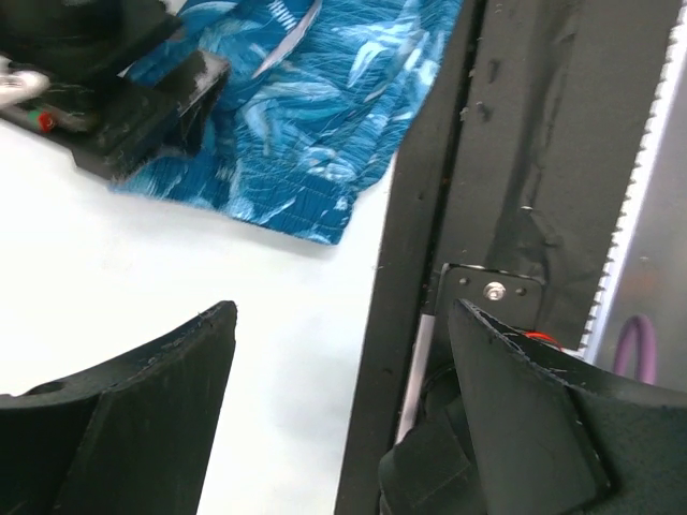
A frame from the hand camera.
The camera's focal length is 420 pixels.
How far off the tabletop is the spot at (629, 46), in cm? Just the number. 0.0
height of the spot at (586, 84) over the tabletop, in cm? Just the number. 0.0
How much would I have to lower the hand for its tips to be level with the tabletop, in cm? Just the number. 17.3
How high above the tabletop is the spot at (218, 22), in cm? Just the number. 6.8
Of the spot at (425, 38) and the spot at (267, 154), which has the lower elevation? spot at (425, 38)
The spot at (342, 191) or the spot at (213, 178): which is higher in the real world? spot at (342, 191)
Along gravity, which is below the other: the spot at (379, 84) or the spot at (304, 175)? spot at (379, 84)
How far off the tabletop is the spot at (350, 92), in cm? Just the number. 3.4
